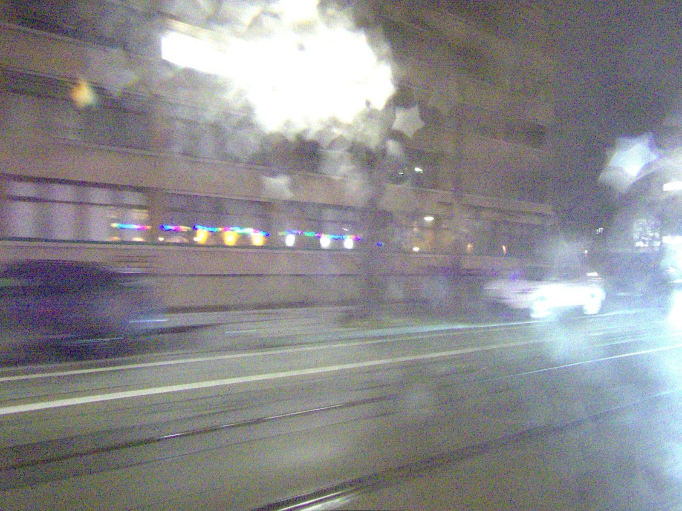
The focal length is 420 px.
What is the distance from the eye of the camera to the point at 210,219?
21794 mm

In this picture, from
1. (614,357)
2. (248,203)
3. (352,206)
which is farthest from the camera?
(352,206)

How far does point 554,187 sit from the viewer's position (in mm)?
16189

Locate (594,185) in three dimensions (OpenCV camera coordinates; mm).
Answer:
(9486, -2517, 15280)

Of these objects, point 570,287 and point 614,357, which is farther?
point 570,287

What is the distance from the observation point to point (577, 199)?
56.1 feet

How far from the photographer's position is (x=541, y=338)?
8.29m

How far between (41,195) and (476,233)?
2589 centimetres

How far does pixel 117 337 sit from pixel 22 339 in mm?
1250

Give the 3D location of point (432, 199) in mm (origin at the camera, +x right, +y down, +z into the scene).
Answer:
(6212, -3663, 28147)

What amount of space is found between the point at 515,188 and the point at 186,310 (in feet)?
92.8

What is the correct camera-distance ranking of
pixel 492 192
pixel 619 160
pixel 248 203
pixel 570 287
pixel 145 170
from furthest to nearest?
1. pixel 492 192
2. pixel 248 203
3. pixel 145 170
4. pixel 619 160
5. pixel 570 287

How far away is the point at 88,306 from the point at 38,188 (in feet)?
49.2

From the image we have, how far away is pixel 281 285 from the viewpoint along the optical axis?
13522 mm

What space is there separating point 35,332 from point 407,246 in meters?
23.1

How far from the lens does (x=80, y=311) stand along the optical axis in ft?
22.5

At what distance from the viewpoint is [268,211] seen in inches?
898

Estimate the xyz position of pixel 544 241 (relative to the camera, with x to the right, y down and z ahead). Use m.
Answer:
(16.83, -1.09, 33.93)

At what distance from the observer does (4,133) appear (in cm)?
1749

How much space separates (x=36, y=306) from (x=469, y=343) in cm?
725

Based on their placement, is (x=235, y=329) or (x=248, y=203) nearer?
(x=235, y=329)

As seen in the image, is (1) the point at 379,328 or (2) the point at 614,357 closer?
(2) the point at 614,357

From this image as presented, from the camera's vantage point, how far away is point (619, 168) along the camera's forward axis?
632 inches
